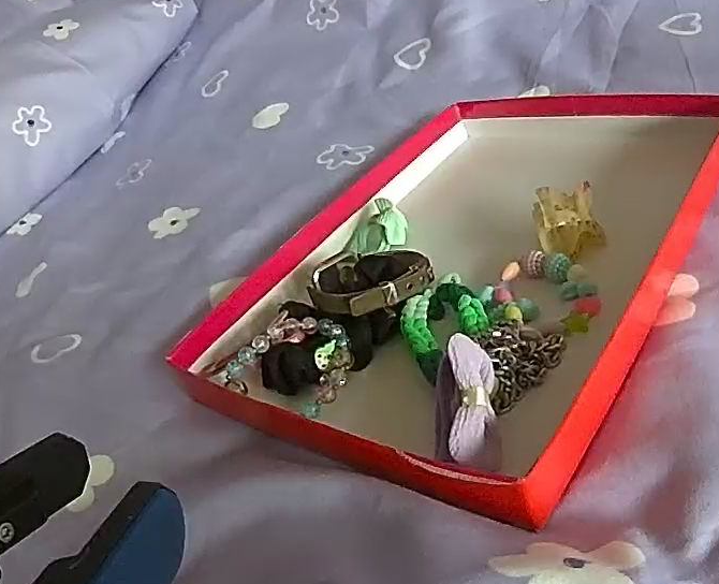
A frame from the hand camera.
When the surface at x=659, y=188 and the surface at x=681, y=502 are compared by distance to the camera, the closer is the surface at x=681, y=502.
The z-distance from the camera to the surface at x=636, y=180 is 0.345 m.
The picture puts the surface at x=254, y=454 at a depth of 0.280 m.
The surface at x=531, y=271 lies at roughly 0.310 m from the camera.
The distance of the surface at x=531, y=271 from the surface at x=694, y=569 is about 0.175 m.
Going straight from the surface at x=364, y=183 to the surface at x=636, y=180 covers 0.170 m.
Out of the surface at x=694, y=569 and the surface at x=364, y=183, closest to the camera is the surface at x=694, y=569.
